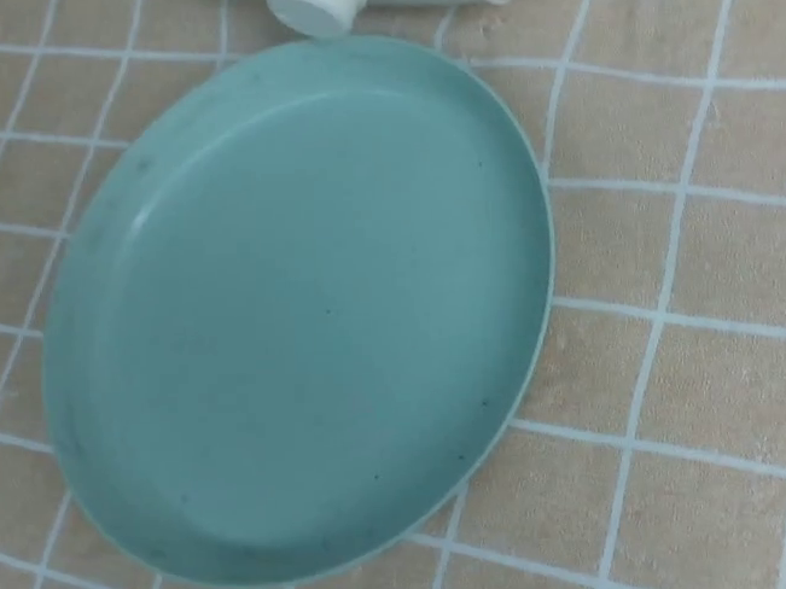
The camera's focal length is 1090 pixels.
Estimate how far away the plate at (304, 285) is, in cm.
35.3
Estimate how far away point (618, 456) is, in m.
0.316
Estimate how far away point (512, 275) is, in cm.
34.5
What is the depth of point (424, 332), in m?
0.352
